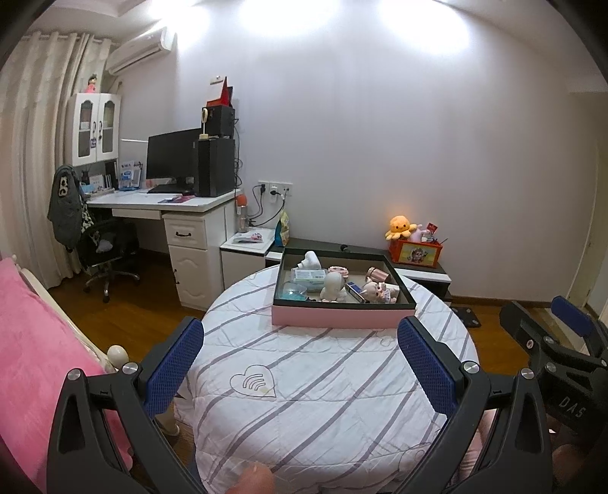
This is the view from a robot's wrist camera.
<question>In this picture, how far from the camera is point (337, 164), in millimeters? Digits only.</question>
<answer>1463</answer>
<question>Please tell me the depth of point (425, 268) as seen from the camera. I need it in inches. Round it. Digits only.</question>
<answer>54</answer>
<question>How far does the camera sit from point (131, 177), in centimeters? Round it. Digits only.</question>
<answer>171</answer>
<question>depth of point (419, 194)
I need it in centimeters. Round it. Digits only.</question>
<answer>143</answer>
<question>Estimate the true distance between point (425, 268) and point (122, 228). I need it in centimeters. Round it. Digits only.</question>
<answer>226</answer>
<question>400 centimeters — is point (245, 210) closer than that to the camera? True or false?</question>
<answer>true</answer>
